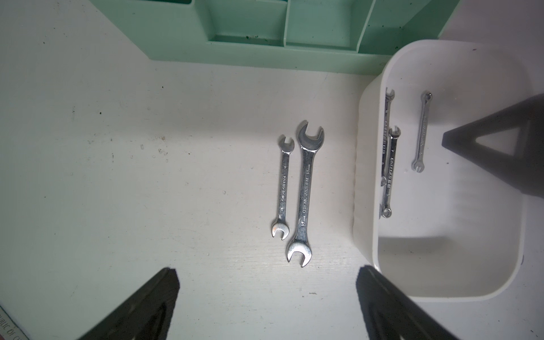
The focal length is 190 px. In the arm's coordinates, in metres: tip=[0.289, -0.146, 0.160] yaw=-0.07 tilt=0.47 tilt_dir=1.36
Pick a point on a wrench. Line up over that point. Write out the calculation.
Wrench: at (280, 224)
Going straight down, the gripper lands at: (261, 208)
Gap right in the image ≈ 0.025 m
Gap up in the image ≈ -0.019 m
Image right, in the arm's axes = (cos(yaw), sin(yaw)) = (cos(-0.07), sin(-0.07)) = (0.998, -0.070)
Image up, in the arm's axes = (-sin(yaw), cos(yaw)) = (0.070, 0.998)
Move = gap right · image right + gap up · image up = 0.025 · (0.998, -0.070) + (-0.019) · (0.070, 0.998) = (0.024, -0.021) m
Goal = tip + move = (0.289, -0.146) + (0.024, -0.021) = (0.313, -0.167) m
Distance to move = √(0.024² + (-0.021)²) = 0.032 m
Lined up already (within 0.02 m)? 0.032 ≥ 0.02, so no
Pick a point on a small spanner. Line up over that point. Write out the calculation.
Small spanner: at (418, 165)
Going straight down, the gripper lands at: (261, 208)
Gap right in the image ≈ 0.211 m
Gap up in the image ≈ 0.052 m
Image right, in the arm's axes = (cos(yaw), sin(yaw)) = (cos(-0.07), sin(-0.07)) = (0.998, -0.070)
Image up, in the arm's axes = (-sin(yaw), cos(yaw)) = (0.070, 0.998)
Move = gap right · image right + gap up · image up = 0.211 · (0.998, -0.070) + 0.052 · (0.070, 0.998) = (0.214, 0.037) m
Goal = tip + move = (0.289, -0.146) + (0.214, 0.037) = (0.503, -0.109) m
Distance to move = √(0.214² + 0.037²) = 0.217 m
Lined up already (within 0.02 m)? 0.217 ≥ 0.02, so no
